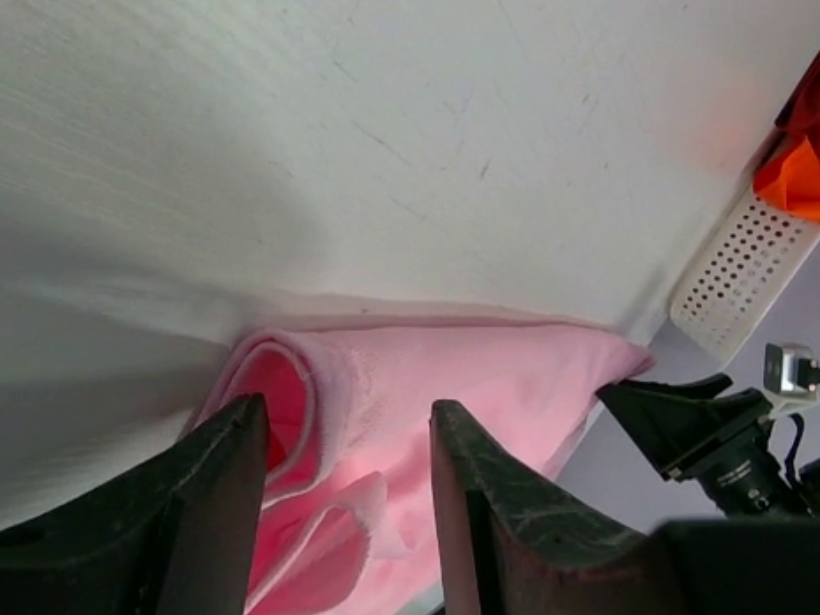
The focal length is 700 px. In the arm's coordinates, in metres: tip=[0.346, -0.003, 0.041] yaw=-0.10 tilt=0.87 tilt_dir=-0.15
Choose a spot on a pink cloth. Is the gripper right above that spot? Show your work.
Pink cloth: at (347, 532)
Spot straight below the gripper: (338, 407)
Gap right in the picture: about -0.006 m
Gap up in the picture: about -0.052 m
Picture right, in the arm's axes = (cos(yaw), sin(yaw)) = (cos(-0.10), sin(-0.10)) = (0.995, -0.100)
Picture up, in the arm's axes = (-sin(yaw), cos(yaw)) = (0.100, 0.995)
Move = gap right * picture right + gap up * picture up = -0.006 * (0.995, -0.100) + (-0.052) * (0.100, 0.995) = (-0.011, -0.051) m
New position = tip + move = (0.346, -0.003) + (-0.011, -0.051) = (0.335, -0.054) m
Length of the move = sqrt((-0.011)^2 + (-0.051)^2) = 0.052 m
Lined up (within 0.02 m)? 0.052 >= 0.02, so no
